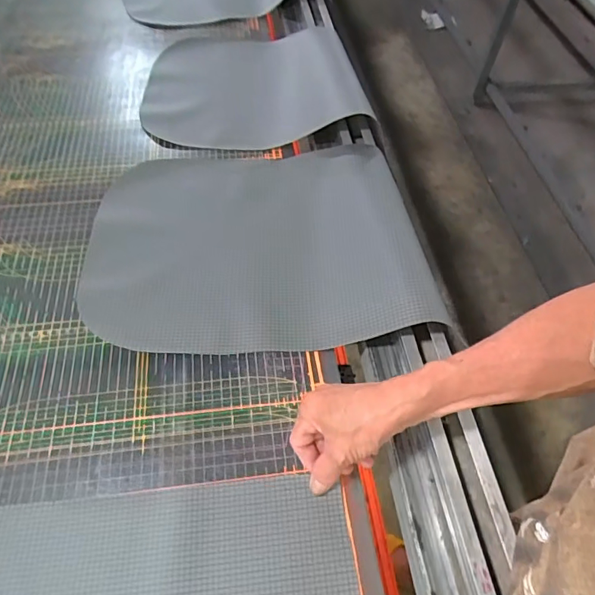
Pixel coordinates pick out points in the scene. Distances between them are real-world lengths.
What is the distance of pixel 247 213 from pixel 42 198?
0.294 meters

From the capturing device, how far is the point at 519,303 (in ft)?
4.760

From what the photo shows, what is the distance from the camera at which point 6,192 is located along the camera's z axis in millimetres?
640

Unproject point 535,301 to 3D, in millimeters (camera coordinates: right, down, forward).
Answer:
(760, 12, 1448)

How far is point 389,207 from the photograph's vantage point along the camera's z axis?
627mm

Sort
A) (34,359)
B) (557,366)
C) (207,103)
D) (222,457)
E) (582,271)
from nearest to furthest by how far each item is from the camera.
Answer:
(557,366)
(222,457)
(34,359)
(207,103)
(582,271)

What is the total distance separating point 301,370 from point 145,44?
2.508 ft

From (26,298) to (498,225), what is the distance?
154.8cm

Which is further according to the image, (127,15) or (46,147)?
(127,15)

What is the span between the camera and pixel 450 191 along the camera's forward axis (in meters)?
1.720

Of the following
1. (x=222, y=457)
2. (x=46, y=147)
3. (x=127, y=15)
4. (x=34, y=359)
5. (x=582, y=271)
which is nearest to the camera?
(x=222, y=457)

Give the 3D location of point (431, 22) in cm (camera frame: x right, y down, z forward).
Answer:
(69.2, -141.6, 233.8)

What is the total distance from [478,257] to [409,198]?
333 mm

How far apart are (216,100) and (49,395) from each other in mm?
610

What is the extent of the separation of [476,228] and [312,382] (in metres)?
1.347

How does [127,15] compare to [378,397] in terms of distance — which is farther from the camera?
[127,15]

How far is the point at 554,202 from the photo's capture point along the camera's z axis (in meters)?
1.659

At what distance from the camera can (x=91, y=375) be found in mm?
493

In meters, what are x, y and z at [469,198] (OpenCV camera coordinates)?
(0.641, -0.370, 1.694)

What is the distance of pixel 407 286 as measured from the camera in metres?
0.576

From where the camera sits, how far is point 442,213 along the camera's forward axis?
5.448 feet

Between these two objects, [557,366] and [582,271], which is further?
[582,271]

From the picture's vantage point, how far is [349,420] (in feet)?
1.266
